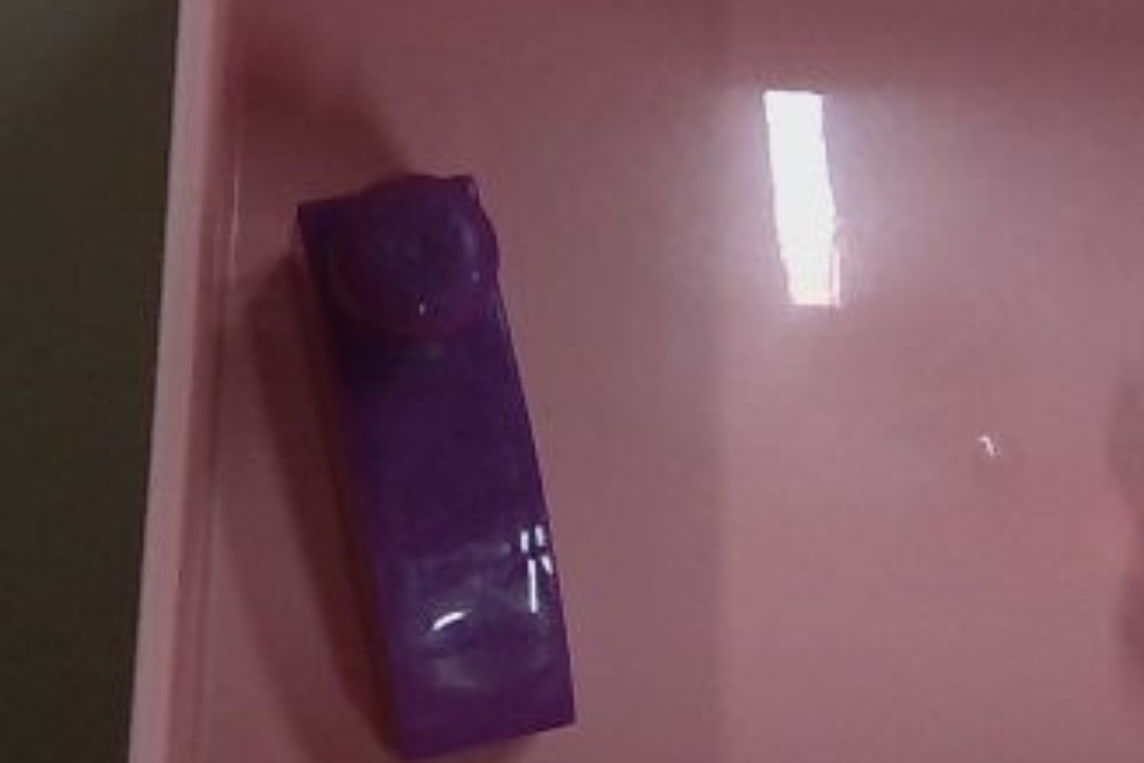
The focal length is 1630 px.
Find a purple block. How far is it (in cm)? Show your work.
Location: (400, 253)
Endpoints: (385, 184), (492, 741)
Size in the image = sqrt((492 - 385)^2 + (741 - 184)^2) = 567 px
Actual size ≈ 9.6 cm
Distance from the camera = focal length * actual size / size in the image = 1630 * 9.6 / 567 = 27.6 cm
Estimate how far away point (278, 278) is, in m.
0.308
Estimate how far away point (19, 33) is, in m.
0.311
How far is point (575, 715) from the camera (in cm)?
30.0
